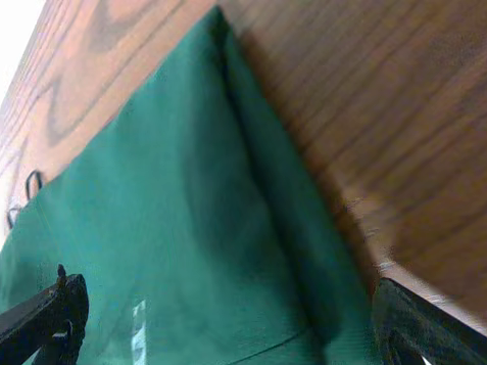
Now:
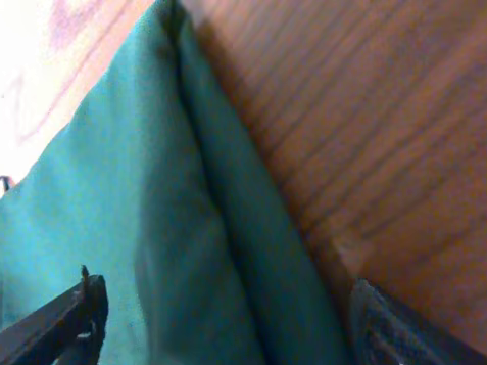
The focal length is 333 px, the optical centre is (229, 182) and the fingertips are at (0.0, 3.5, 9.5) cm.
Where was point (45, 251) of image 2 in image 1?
[85, 239]
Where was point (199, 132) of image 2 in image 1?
[242, 129]
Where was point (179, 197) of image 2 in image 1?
[229, 184]
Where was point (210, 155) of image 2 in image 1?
[256, 151]
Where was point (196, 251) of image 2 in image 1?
[246, 229]
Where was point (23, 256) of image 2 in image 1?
[62, 245]
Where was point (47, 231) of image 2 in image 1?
[87, 221]
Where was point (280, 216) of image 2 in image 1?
[316, 202]
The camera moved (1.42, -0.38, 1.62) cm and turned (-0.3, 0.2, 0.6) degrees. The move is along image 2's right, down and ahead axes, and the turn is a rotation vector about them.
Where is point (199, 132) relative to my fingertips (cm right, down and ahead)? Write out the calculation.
Same point in image 1: (242, 129)
Lens distortion: small
With the camera's turn undone = (242, 129) rotated by (0.3, -0.2, -0.6) degrees = (240, 127)
Shift in x = 240 − 199 = 41 px
Pixels from centre = 240 − 229 = 11 px
Depth = (focal length × move right − pixels from centre × move ahead) / shift = (333 × 1.42 − 11 × 1.62) / 41 = (472.86 − 17.82) / 41 = 455.04 / 41 = 11.1 cm
Right of the camera = (x − centre x) × depth / focal length = (199 − 229) × 11.1 / 333 = -1.0 cm
Down from the camera = (y − centre y) × depth / focal length = (132 − 182) × 11.1 / 333 = -1.7 cm
Offset = (right, down, depth) − fingertips = (-1.0, -1.7, 11.1) − (0.0, 3.5, 9.5) = (-1.0, -5.2, 1.6) cm
Between the fingers? no
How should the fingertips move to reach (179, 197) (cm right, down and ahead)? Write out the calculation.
Same point in image 1: (229, 184)
Lens distortion: small
With the camera's turn undone = (229, 184) rotated by (0.3, -0.2, -0.6) degrees = (228, 182)
Shift in x = 228 − 179 = 49 px
Pixels from centre = 228 − 229 = -1 px
Depth = (focal length × move right − pixels from centre × move ahead) / shift = (333 × 1.42 − (-1) × 1.62) / 49 = (472.86 − (-1.62)) / 49 = 474.48 / 49 = 9.7 cm
Right of the camera = (x − centre x) × depth / focal length = (179 − 229) × 9.7 / 333 = -1.5 cm
Down from the camera = (y − centre y) × depth / focal length = (197 − 182) × 9.7 / 333 = 0.4 cm
Offset = (right, down, depth) − fingertips = (-1.5, 0.4, 9.7) − (0.0, 3.5, 9.5) = (-1.5, -3.1, 0.2) cm
Between the fingers? no
